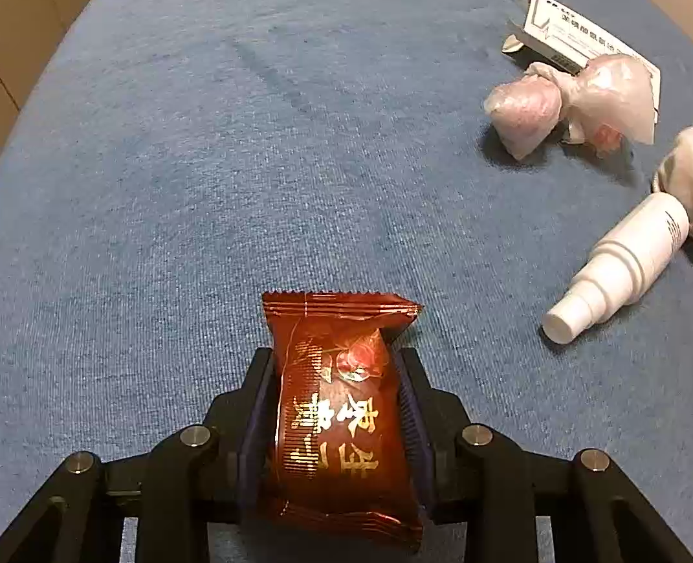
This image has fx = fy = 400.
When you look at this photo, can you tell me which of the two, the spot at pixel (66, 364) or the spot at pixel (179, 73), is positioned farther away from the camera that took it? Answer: The spot at pixel (179, 73).
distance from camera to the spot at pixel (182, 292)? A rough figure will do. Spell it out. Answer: Five inches.
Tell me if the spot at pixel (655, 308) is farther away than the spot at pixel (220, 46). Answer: No.
